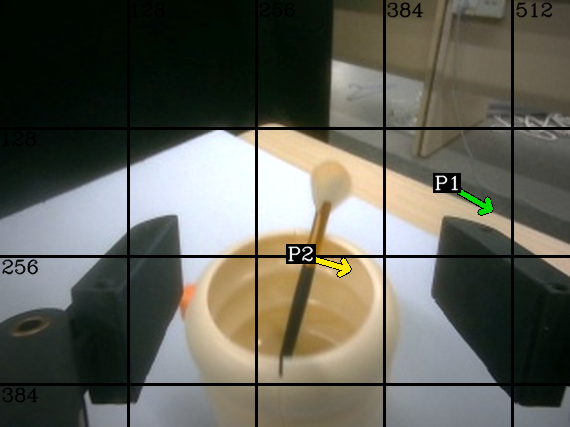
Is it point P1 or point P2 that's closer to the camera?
point P2
